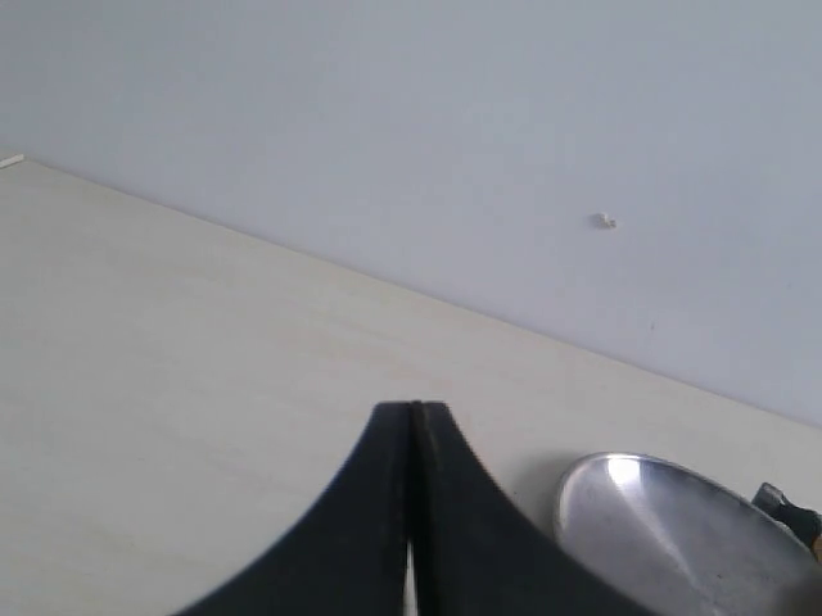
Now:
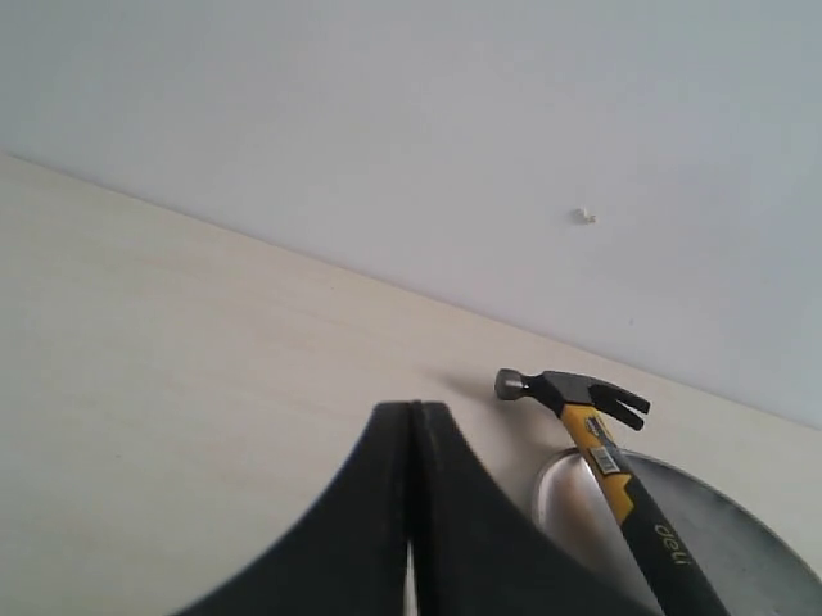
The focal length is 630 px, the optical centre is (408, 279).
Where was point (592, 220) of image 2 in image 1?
[612, 224]
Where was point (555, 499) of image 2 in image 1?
[577, 504]
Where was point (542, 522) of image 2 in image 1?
[564, 528]
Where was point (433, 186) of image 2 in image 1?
[457, 194]
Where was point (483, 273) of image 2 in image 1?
[507, 280]
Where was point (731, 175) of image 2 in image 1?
[757, 182]
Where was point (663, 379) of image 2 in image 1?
[688, 386]
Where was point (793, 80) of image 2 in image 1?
[819, 87]
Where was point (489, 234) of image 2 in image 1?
[513, 241]
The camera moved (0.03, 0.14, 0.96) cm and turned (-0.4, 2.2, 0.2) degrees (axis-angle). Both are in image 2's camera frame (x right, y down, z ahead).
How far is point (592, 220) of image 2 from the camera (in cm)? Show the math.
Match in image 1: (612, 224)
Lens distortion: small
With the camera's turn undone = (612, 224) rotated by (0.4, -2.2, -0.2) degrees = (586, 220)
Disparity in x = 586 - 592 = -6 px, too small to triangulate
Depth by eye ≈ 57.8 cm
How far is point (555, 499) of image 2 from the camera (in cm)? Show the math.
Match in image 1: (577, 504)
Lens distortion: small
With the camera's turn undone = (577, 504) rotated by (0.4, -2.2, -0.2) degrees = (552, 496)
Disparity in x = 552 - 555 = -3 px, too small to triangulate
Depth by eye ≈ 39.5 cm
